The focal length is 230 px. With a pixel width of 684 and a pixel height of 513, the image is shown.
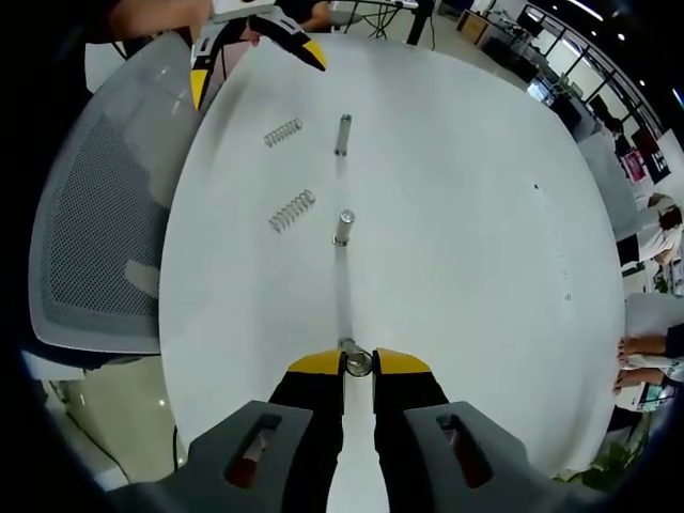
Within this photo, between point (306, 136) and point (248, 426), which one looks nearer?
point (248, 426)

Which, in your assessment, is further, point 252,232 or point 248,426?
point 252,232

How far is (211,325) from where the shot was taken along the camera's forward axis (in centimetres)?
18.1

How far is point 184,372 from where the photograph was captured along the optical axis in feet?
0.524

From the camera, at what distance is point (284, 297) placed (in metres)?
0.201

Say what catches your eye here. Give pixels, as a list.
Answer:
- grey mesh chair [102,214]

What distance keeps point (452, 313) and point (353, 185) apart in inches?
6.99

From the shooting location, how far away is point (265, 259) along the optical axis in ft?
0.682

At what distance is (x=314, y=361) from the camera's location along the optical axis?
93 mm

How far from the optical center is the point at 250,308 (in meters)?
0.193

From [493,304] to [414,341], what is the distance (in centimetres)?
11.4

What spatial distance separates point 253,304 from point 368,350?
0.115 meters

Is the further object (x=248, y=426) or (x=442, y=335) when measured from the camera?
(x=442, y=335)

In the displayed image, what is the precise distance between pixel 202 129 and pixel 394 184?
0.950ft

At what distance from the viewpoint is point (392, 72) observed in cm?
34.6

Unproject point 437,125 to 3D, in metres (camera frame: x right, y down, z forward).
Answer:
(0.140, -0.207, 0.306)

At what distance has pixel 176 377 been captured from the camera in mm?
156

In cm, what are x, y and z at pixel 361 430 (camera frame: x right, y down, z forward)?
(1.0, 17.2, 17.1)
